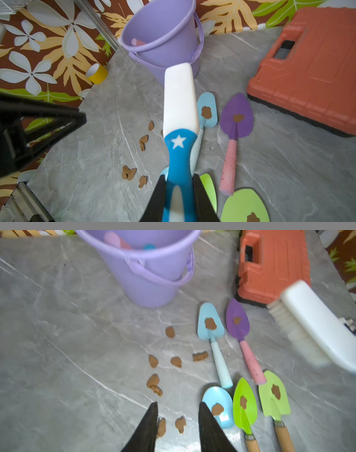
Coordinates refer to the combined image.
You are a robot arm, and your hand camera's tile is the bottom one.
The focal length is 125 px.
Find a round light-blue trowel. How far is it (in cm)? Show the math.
Position in the image: (215, 395)
Edges: (208, 388), (233, 422)
Size in pixels = √((233 - 208)² + (422 - 388)²) = 42 px
True size ≈ 9.0 cm
Depth = focal length × true size / size in pixels = 125 × 9.0 / 42 = 26.8 cm
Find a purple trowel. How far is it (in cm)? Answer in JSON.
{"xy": [239, 331], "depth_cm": 33.5}
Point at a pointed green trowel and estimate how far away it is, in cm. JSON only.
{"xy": [245, 416], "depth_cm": 28.5}
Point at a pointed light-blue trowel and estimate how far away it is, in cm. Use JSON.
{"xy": [207, 311], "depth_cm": 33.0}
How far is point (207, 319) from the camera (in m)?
0.332
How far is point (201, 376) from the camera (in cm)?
30.3
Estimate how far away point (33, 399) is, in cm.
25.8
